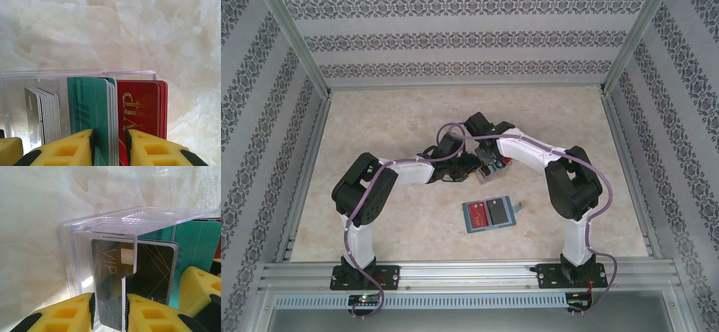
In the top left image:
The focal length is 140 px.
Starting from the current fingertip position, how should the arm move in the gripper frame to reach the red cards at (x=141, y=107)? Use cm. Right 2.1 cm, up 1.7 cm and forward 1.0 cm
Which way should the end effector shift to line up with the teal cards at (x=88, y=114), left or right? Left
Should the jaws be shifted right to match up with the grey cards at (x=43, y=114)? No
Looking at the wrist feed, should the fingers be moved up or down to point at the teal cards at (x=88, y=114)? Up
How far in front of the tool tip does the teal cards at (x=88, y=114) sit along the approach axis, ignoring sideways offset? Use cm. About 1.1 cm
